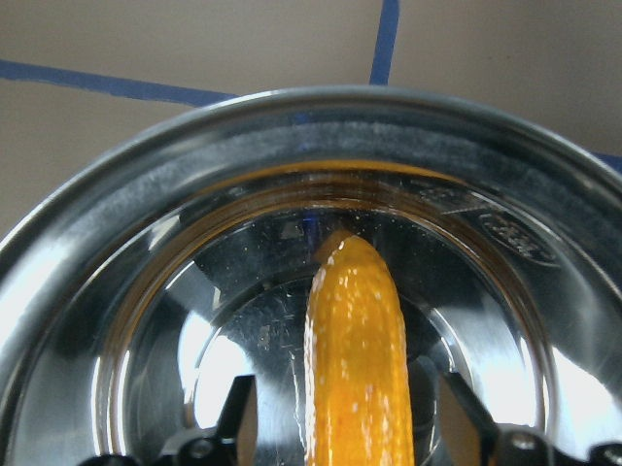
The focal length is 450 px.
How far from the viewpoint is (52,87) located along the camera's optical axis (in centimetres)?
24.3

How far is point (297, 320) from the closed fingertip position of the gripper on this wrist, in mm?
56

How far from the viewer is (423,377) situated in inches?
8.24

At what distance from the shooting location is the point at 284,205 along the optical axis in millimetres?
181

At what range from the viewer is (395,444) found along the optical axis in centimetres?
15.4

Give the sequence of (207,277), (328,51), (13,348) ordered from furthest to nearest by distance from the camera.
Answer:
1. (328,51)
2. (207,277)
3. (13,348)

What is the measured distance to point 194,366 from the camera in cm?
20.7

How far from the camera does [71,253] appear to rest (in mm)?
131

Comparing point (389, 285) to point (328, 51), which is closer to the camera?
point (389, 285)

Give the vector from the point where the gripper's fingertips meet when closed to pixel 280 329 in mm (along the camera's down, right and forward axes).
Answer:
(-14, -28, 50)

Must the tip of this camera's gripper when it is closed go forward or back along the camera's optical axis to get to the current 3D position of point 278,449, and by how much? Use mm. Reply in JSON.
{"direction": "forward", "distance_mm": 45}

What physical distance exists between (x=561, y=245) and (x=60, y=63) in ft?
0.844

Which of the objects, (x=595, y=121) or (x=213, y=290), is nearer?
(x=213, y=290)

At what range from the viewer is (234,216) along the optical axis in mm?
180

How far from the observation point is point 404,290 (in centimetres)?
21.1

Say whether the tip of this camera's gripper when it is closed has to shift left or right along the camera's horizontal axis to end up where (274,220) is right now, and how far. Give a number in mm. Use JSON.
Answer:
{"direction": "left", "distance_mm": 29}

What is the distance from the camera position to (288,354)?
0.207m

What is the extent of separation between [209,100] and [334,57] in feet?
0.238

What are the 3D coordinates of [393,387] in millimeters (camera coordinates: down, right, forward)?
(55, 26, 155)

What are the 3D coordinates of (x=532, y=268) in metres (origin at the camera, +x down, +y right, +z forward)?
(0.015, 0.082, 0.172)

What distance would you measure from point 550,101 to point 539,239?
13.4 cm

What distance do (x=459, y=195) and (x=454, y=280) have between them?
0.063 m

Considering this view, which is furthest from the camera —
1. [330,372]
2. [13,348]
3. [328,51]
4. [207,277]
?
[328,51]

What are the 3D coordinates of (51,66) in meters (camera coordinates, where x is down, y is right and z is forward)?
(-0.089, -0.144, 0.242)

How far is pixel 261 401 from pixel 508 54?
22.4 centimetres

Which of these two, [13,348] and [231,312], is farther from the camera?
[231,312]

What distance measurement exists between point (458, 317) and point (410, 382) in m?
0.038
